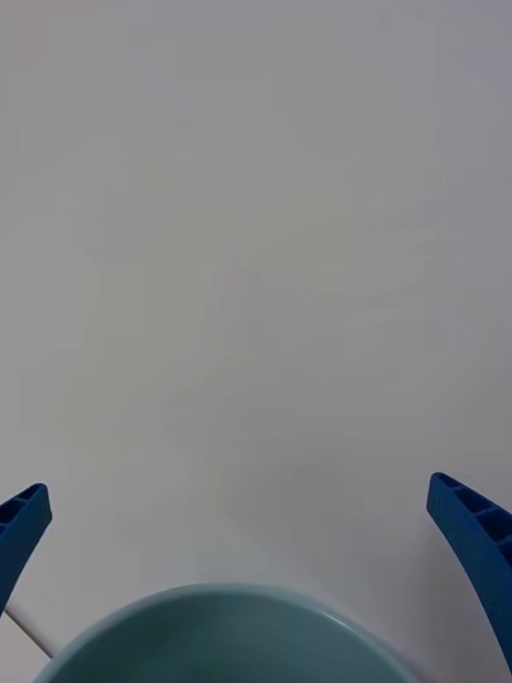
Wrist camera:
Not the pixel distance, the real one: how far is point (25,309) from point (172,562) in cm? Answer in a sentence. It comes to 16.2 centimeters.
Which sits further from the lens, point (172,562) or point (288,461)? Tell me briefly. Point (172,562).
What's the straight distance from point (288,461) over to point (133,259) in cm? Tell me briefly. About 11.1 centimeters.
